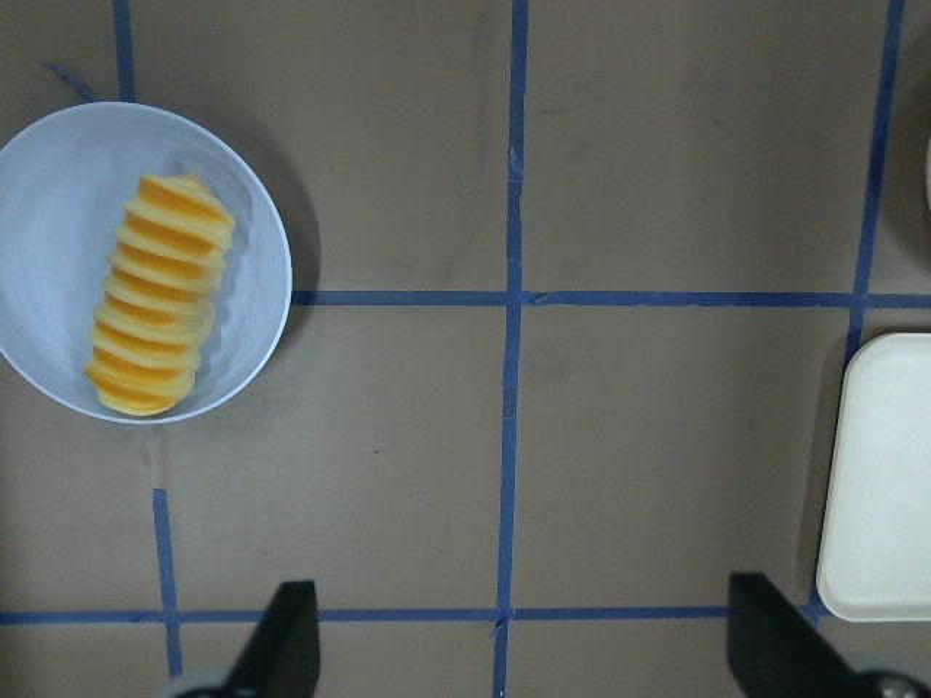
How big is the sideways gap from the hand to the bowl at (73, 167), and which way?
Around 26.1cm left.
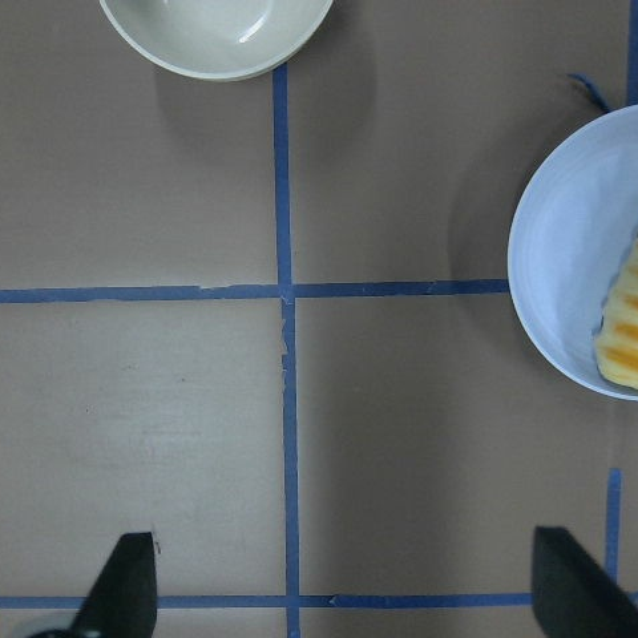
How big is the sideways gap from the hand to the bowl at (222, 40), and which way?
Around 6.2cm left.
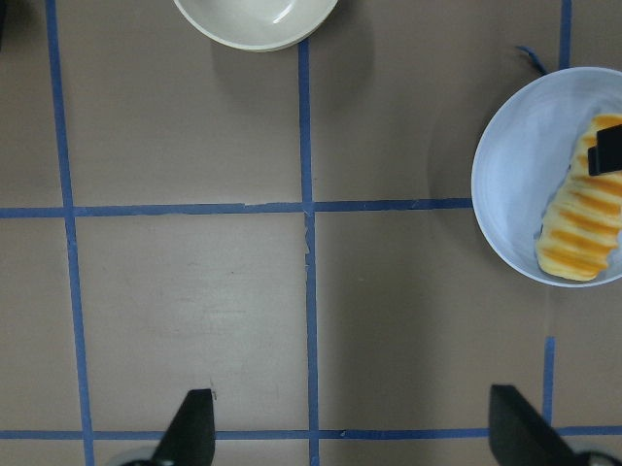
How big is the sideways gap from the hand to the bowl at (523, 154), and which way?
Around 18.6cm right.
